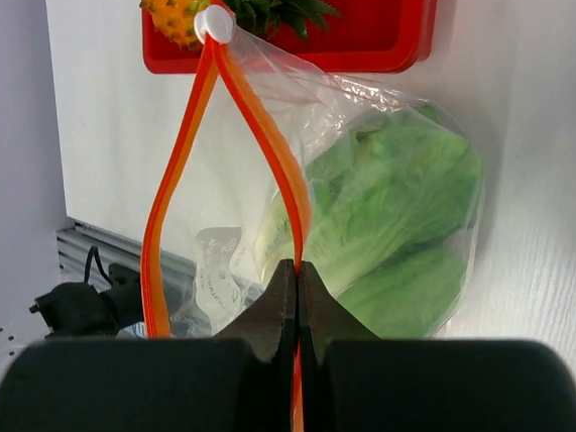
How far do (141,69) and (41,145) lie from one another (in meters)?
0.345

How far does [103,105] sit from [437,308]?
1.897 feet

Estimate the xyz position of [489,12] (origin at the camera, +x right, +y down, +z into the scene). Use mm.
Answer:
(147, -148, 280)

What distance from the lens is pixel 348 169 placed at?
0.232m

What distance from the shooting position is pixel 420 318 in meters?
0.244

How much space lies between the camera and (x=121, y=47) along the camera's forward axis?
0.564 m

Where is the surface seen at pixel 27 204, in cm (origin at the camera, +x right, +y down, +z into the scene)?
(-49.0, -2.2, 75.4)

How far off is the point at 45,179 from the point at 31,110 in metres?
0.128

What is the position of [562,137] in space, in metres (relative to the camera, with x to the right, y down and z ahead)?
(0.191, -0.054, 0.265)

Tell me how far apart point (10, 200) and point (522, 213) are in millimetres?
813

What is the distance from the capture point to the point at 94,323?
513mm

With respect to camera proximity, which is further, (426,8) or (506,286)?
(506,286)

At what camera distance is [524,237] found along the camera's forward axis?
290mm

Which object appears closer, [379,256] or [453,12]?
[379,256]

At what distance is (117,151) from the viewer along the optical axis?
0.613 m

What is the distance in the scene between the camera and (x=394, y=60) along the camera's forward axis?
25.3cm

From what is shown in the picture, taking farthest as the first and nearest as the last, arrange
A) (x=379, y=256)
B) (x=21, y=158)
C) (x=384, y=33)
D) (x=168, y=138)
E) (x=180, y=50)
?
1. (x=21, y=158)
2. (x=168, y=138)
3. (x=180, y=50)
4. (x=384, y=33)
5. (x=379, y=256)

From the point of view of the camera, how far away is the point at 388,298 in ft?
0.794

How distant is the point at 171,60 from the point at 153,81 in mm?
164

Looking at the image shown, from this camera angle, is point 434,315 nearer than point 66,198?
Yes

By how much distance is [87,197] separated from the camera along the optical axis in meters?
0.701

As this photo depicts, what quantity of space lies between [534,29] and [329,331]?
29.0cm

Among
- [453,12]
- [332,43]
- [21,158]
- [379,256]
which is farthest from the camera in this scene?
[21,158]
